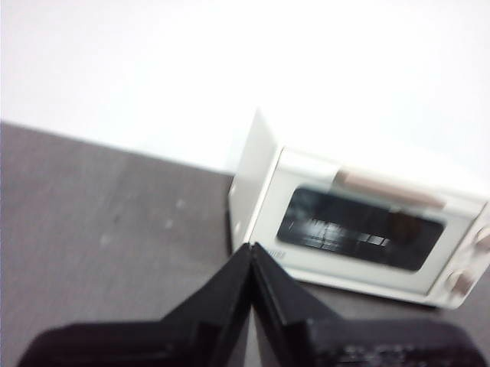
1. What lateral correction lines the TCP up with the beige handle at (387, 187) (centimetres)?
right by 16.3 centimeters
2. Tell me the sideways distance I'd have to cover to line up with the oven at (360, 222). (Unit: centimetres)
right by 14.4 centimeters
3. Is the beige handle at (387, 187) still farther away than 20 centimeters along the line the tool tip is pointing? (yes/no)
yes
4. What's the along-axis gap between the gripper tips and the oven at (360, 222) (centimetres)?
30.7 centimeters
